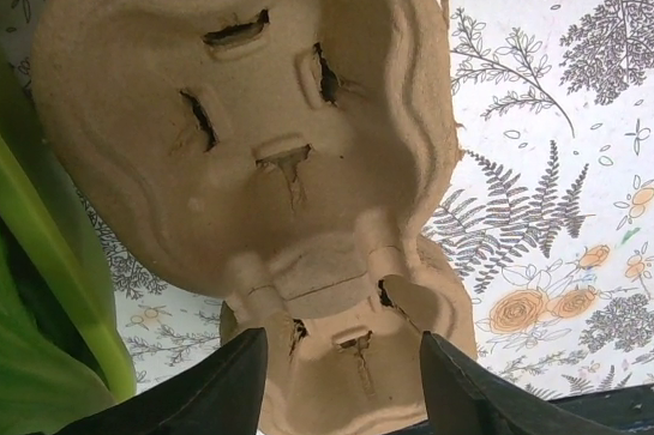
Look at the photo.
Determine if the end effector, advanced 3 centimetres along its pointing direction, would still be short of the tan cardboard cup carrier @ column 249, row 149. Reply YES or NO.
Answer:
YES
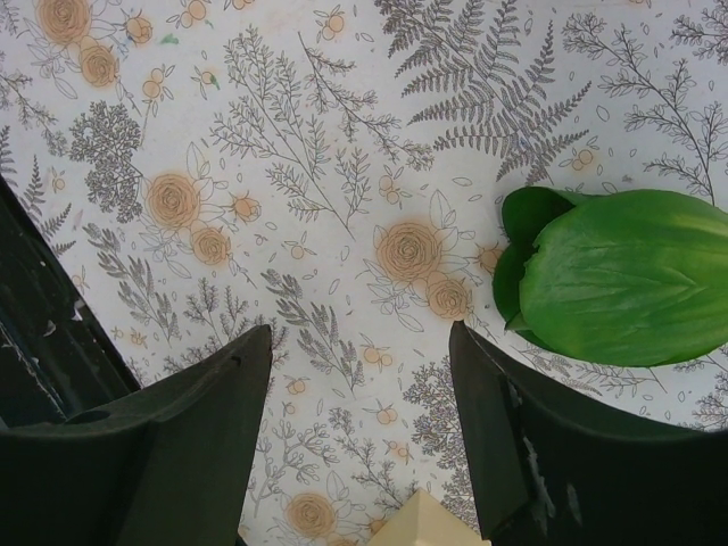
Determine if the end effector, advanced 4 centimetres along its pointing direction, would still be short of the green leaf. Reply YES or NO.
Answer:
YES
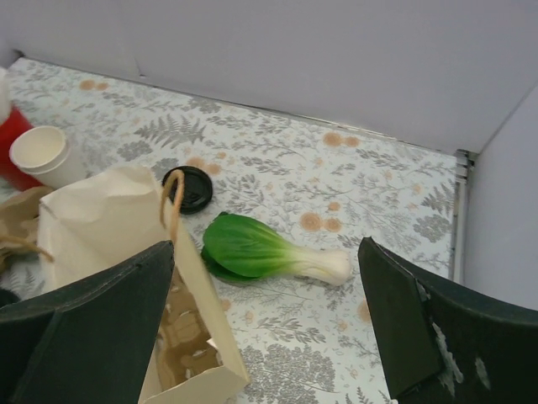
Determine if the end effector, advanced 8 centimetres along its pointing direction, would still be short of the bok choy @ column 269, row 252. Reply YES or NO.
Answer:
YES
